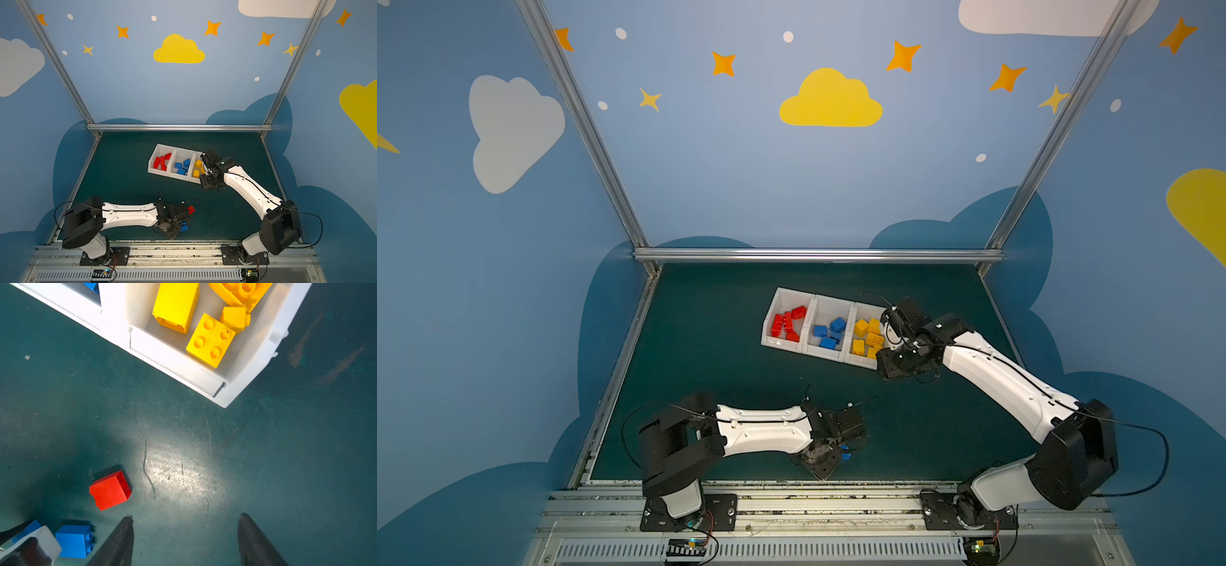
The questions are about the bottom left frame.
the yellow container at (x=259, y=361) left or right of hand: right
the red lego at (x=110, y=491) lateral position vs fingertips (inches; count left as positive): 3.3
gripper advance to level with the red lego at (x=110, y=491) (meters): 0.105
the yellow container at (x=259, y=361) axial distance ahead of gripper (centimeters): 7.2
